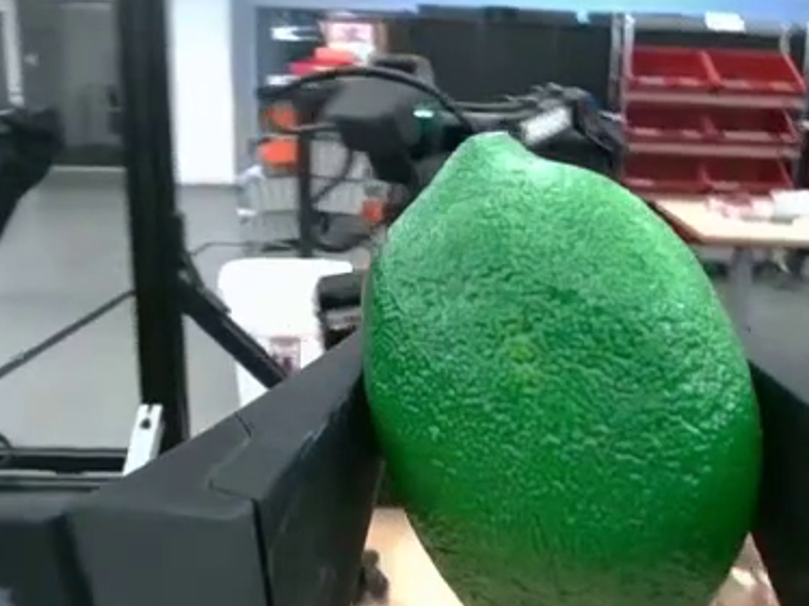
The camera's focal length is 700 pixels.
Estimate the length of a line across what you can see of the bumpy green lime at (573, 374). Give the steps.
Actual span ≈ 4.6 cm
Edges: (364, 373), (749, 376)
Apparent span = √((749 - 364)² + (376 - 373)²) = 385 px
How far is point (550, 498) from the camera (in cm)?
7.5
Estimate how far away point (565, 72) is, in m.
4.284
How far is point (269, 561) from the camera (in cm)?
6.1
